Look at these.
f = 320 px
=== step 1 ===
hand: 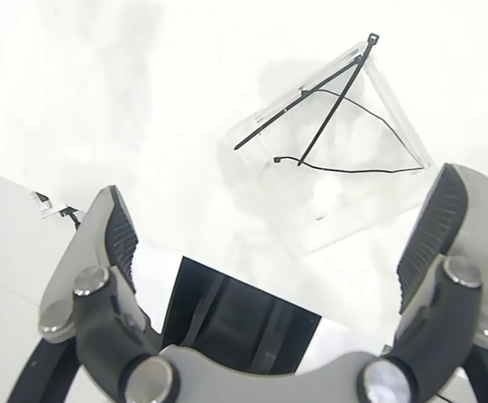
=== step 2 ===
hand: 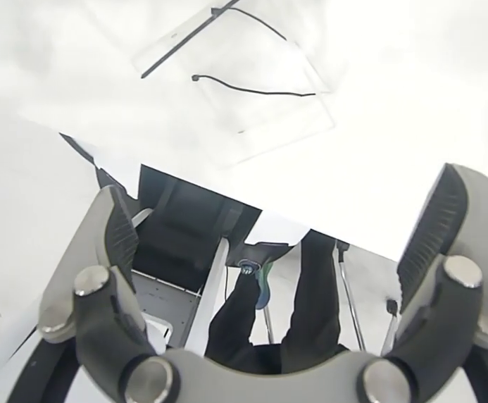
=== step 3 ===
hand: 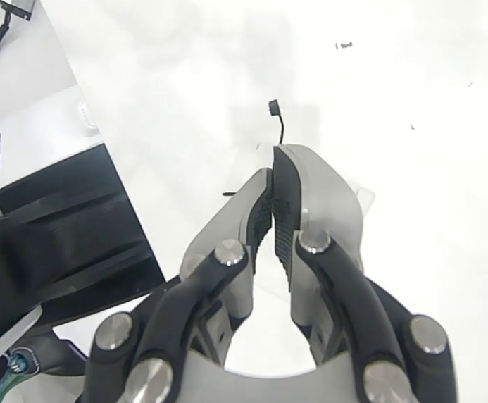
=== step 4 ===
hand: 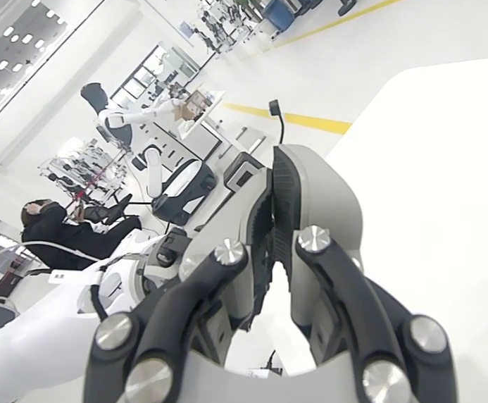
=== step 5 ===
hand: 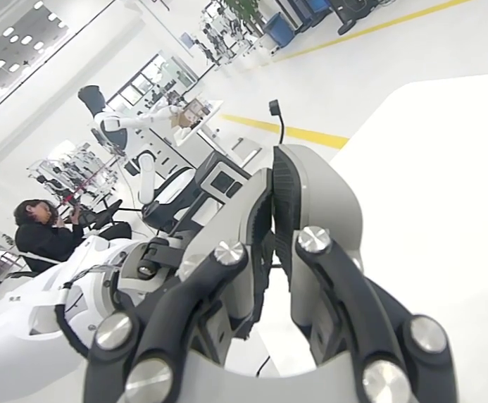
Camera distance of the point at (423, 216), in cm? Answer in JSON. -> {"answer_cm": 42.4}
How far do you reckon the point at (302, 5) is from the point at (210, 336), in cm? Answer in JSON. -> {"answer_cm": 513.9}
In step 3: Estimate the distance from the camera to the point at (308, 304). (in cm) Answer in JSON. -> {"answer_cm": 8.8}
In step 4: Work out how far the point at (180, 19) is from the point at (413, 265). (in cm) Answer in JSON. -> {"answer_cm": 656.0}
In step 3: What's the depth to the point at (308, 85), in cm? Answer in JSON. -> {"answer_cm": 22.3}
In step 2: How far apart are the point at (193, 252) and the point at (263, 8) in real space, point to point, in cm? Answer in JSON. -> {"answer_cm": 63.6}
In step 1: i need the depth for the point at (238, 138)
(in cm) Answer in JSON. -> {"answer_cm": 23.1}
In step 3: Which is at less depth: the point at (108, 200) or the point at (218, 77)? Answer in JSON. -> {"answer": "point at (218, 77)"}
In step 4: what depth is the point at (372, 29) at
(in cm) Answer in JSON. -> {"answer_cm": 248.6}
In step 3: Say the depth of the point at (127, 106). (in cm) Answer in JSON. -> {"answer_cm": 26.1}
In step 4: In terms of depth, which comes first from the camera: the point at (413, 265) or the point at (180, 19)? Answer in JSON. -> {"answer": "point at (413, 265)"}
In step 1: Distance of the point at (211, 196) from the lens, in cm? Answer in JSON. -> {"answer_cm": 25.7}
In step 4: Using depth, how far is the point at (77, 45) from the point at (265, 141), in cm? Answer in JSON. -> {"answer_cm": 504.7}
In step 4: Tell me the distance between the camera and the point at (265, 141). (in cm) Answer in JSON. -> {"answer_cm": 277.4}
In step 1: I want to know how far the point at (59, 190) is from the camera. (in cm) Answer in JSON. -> {"answer_cm": 30.2}
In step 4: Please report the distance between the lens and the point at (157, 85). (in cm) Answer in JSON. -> {"answer_cm": 571.2}
